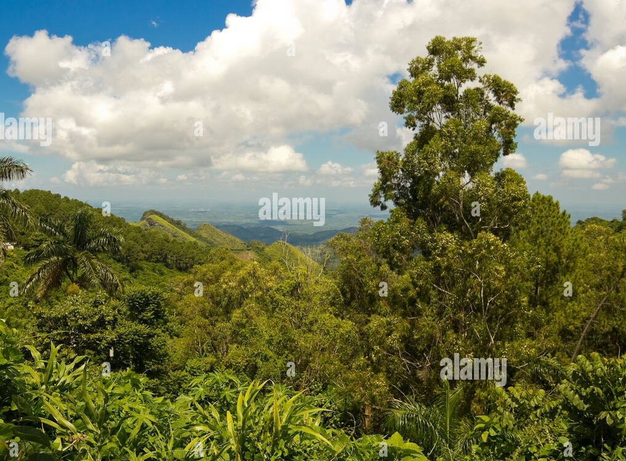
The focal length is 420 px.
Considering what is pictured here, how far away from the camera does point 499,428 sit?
292 centimetres

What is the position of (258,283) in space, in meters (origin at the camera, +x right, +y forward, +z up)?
(-3.09, 23.38, -2.99)

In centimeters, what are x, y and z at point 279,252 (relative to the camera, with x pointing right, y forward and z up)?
(-438, 5345, -289)

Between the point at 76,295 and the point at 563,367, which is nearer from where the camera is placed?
the point at 563,367

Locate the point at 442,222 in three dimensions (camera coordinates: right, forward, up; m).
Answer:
(3.23, 10.80, 0.20)

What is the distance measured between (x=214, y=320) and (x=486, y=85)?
57.4 ft

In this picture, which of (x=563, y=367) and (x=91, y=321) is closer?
(x=563, y=367)

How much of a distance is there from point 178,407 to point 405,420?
3425 mm

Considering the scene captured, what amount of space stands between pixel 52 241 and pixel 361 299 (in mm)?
13523

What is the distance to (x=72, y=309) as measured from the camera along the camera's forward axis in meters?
15.8

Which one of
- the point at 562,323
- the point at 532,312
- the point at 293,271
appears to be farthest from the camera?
the point at 293,271

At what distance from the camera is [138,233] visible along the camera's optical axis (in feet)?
167

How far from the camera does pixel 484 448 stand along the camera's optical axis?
2.98 meters

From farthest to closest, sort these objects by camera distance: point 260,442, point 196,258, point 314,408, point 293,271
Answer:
point 196,258 > point 293,271 > point 314,408 > point 260,442

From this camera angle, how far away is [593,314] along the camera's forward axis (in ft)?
41.7

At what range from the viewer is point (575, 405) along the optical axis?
2.80 meters

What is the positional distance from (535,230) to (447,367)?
5.92m

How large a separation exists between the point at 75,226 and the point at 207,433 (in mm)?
19581

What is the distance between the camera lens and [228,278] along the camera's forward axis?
24287mm

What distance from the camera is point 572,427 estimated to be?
9.04 feet

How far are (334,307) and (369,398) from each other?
7907 millimetres

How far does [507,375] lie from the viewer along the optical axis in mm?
9175

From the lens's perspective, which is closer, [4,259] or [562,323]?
[562,323]
